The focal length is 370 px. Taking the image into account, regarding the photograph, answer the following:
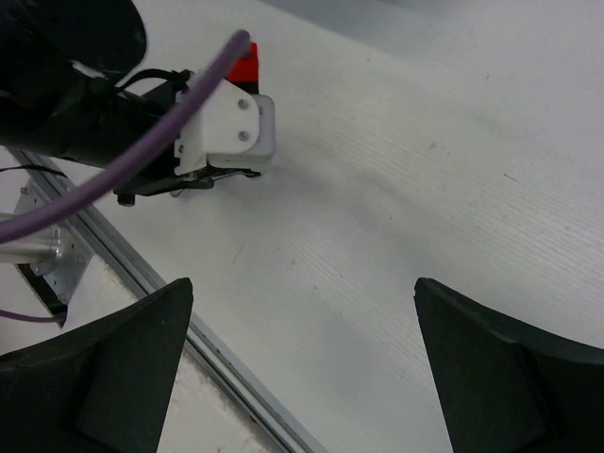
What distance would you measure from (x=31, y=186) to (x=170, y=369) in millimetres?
578

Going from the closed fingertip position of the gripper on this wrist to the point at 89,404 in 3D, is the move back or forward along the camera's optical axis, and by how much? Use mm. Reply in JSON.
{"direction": "back", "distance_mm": 69}

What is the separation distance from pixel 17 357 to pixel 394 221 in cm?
27.1

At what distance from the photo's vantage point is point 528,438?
73 mm

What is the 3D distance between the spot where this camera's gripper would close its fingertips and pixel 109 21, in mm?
144

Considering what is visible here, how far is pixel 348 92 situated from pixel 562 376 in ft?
1.03

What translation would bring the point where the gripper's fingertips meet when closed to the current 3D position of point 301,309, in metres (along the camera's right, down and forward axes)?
(-0.003, 0.050, 0.192)

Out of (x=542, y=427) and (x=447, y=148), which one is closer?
(x=542, y=427)

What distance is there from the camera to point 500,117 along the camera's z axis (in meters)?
0.28

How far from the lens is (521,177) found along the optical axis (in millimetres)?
270

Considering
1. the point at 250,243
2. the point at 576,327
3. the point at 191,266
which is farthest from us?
the point at 191,266

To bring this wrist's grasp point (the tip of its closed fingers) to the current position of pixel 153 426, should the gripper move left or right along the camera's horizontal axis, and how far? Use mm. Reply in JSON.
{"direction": "left", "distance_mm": 44}

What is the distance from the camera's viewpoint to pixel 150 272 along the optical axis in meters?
0.43

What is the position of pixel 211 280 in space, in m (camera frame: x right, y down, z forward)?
(-0.100, 0.054, 0.391)

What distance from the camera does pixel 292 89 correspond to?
1.201ft

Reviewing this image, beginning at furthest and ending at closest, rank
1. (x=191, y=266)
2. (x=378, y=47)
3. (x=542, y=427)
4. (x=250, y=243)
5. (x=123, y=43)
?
(x=191, y=266), (x=250, y=243), (x=378, y=47), (x=123, y=43), (x=542, y=427)

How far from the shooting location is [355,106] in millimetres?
334

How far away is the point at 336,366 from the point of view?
32.1cm

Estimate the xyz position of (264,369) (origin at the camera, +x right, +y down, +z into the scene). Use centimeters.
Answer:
(-4.0, 13.4, 35.3)

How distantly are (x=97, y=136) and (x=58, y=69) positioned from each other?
6.5 cm

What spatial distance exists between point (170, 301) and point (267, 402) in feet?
0.87

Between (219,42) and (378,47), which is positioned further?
(219,42)

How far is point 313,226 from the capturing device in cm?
34.2

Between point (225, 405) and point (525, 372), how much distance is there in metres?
0.35

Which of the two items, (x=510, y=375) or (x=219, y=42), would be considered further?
(x=219, y=42)

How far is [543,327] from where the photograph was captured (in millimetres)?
255

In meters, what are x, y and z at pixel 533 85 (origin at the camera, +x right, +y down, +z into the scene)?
(0.168, -0.106, 0.272)
